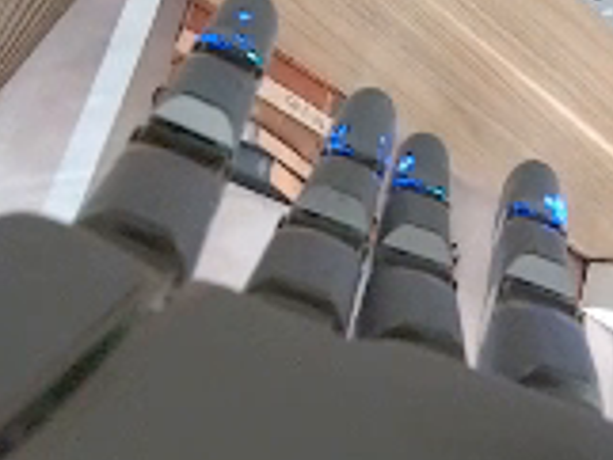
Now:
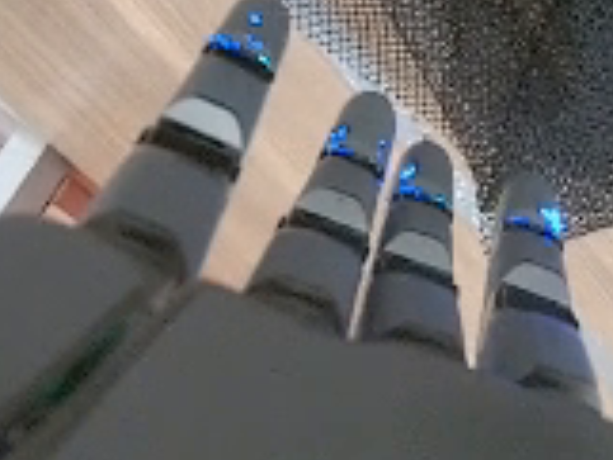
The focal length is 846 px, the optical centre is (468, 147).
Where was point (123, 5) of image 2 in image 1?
out of view
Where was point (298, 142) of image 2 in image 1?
out of view
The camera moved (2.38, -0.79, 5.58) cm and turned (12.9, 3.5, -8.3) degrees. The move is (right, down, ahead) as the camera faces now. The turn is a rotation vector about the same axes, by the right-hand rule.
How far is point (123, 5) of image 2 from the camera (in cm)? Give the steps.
In image 1: out of view, so can't triangulate
Depth: about 34.9 cm
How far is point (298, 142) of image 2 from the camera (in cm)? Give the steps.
In image 1: out of view, so can't triangulate
Depth: about 37.3 cm
